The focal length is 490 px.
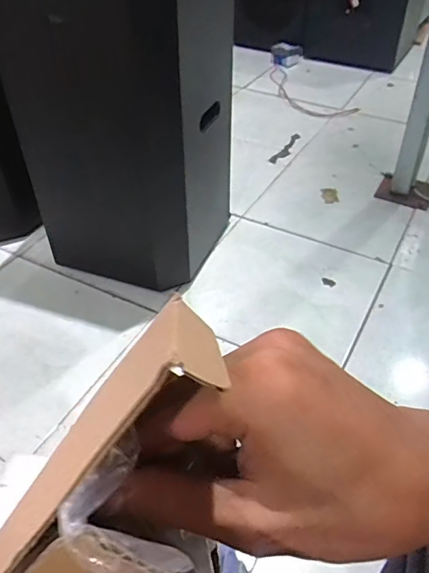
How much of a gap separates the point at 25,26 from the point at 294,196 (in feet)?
2.484

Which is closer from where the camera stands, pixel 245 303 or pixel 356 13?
pixel 245 303

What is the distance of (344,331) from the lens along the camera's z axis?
1.030 metres

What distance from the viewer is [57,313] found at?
1043 millimetres

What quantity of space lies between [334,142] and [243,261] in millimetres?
627

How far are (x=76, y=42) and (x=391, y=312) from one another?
0.776 metres

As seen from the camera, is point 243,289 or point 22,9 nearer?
point 22,9

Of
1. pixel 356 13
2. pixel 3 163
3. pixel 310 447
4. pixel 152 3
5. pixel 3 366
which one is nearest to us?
pixel 310 447

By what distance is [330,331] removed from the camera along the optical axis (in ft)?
3.397

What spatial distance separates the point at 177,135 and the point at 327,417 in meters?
0.764

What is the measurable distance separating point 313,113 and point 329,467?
66.04 inches

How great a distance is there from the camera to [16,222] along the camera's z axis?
3.812ft

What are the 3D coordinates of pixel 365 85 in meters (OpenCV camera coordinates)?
(0.576, -0.764, 1.879)

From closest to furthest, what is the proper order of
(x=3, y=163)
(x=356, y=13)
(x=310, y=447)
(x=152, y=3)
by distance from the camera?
(x=310, y=447)
(x=152, y=3)
(x=3, y=163)
(x=356, y=13)

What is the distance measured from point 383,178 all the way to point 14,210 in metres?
0.968

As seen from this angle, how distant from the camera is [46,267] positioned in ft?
3.726

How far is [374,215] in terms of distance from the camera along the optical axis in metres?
1.261

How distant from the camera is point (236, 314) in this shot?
107.4cm

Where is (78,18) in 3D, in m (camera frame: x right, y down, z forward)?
(-0.201, -0.397, 0.750)

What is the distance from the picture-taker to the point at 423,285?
1.086 meters

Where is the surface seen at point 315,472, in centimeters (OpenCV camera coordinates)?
(3.1, 5.7, 15.0)

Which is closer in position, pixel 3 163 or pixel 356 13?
pixel 3 163

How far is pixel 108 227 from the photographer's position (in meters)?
0.998
